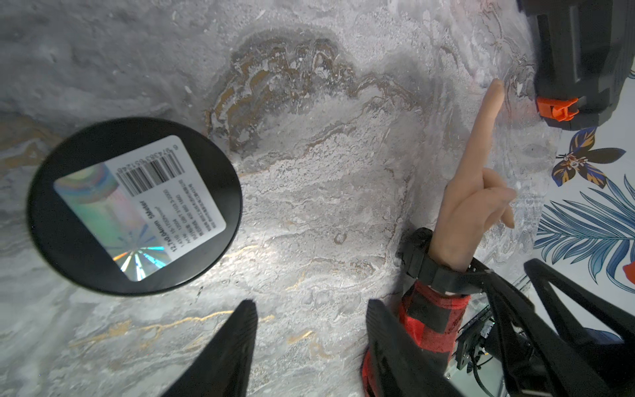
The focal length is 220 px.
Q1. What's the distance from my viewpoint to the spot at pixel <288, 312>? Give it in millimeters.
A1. 189

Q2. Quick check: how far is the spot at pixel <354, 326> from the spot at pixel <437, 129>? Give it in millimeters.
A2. 222

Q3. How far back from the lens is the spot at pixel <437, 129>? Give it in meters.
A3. 0.247

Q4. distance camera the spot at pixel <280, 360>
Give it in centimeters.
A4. 19.6

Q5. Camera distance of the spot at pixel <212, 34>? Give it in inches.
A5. 4.8

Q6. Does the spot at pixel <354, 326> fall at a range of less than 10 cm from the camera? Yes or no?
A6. No

